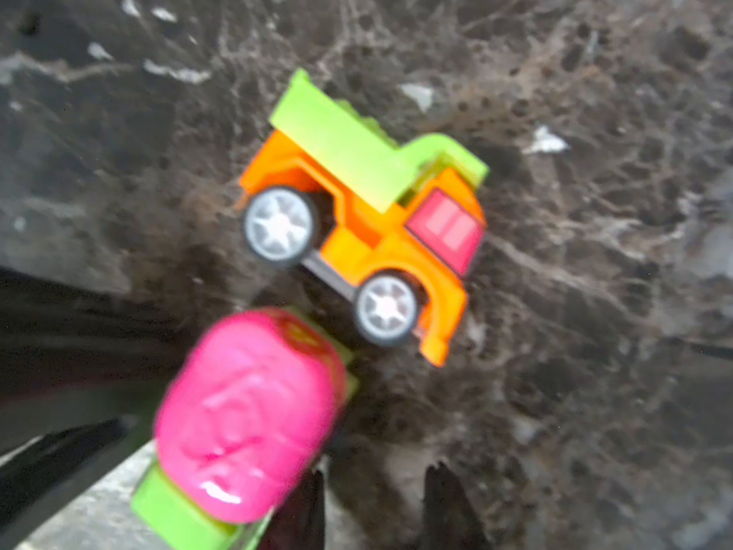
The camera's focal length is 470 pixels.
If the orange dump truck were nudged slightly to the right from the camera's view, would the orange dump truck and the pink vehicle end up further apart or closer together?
further apart
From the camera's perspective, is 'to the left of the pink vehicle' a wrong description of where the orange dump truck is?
yes
